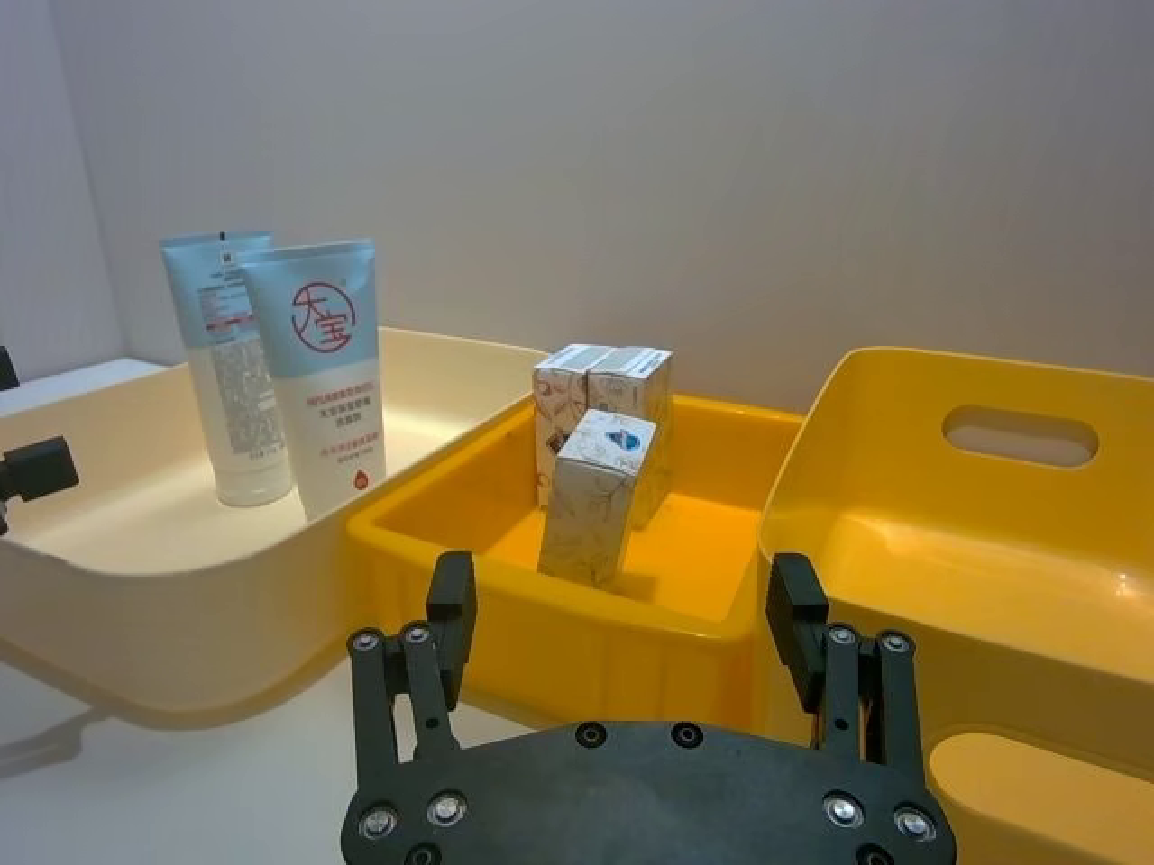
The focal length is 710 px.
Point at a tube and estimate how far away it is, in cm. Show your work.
Pixel: (213, 314)
Edges: (215, 235), (238, 504)
Apparent span = √((238 − 215)² + (504 − 235)²) = 270 px
Actual span ≈ 17.3 cm
Depth = focal length × actual span / apparent span = 710 × 17.3 / 270 = 45.5 cm
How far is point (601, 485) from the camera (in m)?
0.299
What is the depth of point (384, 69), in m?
0.524
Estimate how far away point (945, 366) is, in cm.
42.1
